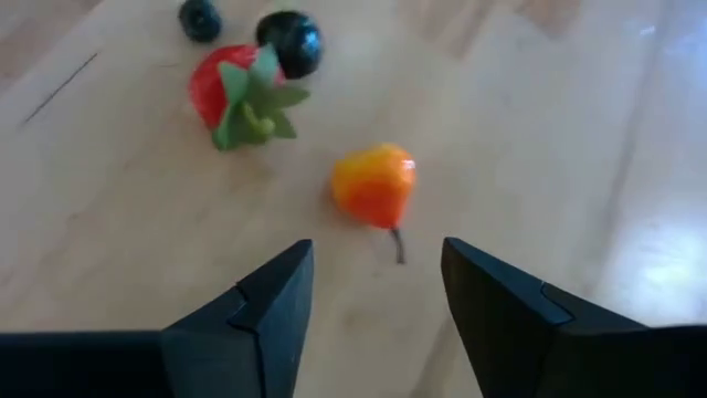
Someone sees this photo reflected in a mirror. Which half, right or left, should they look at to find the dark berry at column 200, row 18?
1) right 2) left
1
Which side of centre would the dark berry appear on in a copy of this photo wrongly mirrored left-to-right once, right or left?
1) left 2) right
2
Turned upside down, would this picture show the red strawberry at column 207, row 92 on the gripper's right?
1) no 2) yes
2
